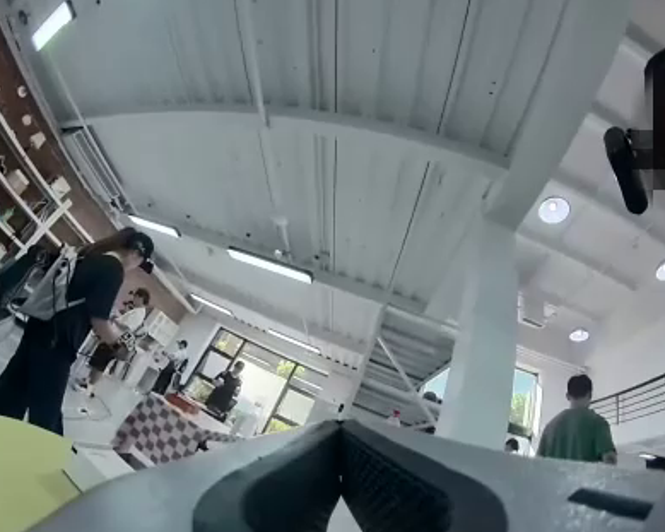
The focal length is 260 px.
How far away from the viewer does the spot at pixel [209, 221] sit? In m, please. 3.448 m
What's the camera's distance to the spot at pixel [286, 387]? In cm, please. 510.8 cm
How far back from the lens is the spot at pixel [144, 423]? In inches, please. 57.7 in
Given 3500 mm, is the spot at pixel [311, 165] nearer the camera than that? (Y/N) Y
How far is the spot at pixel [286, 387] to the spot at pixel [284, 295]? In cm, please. 226.4 cm
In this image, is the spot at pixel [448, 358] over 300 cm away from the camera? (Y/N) N
